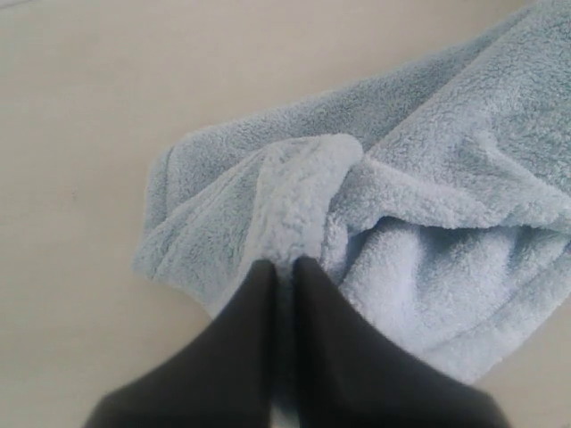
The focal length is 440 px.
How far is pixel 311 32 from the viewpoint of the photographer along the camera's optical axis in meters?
0.341

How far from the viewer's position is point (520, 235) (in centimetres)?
20.9

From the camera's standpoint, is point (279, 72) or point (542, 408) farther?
point (279, 72)

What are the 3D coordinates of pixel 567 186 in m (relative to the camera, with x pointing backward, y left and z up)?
(-0.208, -0.133, 0.004)

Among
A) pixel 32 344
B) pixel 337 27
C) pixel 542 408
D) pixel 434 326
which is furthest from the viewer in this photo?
pixel 337 27

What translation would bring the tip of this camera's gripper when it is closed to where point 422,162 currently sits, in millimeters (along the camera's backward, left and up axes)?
(-94, -66, 47)

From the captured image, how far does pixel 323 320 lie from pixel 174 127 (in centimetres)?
27.1

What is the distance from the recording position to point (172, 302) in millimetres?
278

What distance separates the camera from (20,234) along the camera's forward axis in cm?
31.4

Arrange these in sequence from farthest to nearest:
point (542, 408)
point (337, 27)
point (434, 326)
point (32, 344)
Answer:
1. point (337, 27)
2. point (32, 344)
3. point (542, 408)
4. point (434, 326)

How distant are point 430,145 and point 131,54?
25.8 cm

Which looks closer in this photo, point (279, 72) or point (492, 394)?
point (492, 394)

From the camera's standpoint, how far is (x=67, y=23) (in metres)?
0.382

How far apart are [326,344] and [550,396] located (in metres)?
0.218

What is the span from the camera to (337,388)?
5.9cm

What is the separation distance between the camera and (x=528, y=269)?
205mm

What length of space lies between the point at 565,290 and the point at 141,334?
0.232 metres

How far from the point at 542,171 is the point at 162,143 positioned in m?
0.242

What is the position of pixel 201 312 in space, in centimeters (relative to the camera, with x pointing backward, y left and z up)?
(-27.2, 5.1, -7.3)

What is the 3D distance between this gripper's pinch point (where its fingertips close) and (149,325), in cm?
18.4

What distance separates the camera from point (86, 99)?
0.349 metres

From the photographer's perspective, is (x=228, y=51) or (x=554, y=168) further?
(x=228, y=51)

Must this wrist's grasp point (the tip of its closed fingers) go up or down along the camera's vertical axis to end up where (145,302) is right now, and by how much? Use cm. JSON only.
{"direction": "down", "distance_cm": 3.7}

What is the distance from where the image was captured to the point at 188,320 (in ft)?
0.892

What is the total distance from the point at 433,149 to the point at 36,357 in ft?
0.886

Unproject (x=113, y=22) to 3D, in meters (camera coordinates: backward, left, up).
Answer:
(-0.375, 0.144, 0.145)

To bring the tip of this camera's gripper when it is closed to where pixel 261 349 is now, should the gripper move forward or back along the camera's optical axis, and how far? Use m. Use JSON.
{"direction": "back", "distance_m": 0.046}
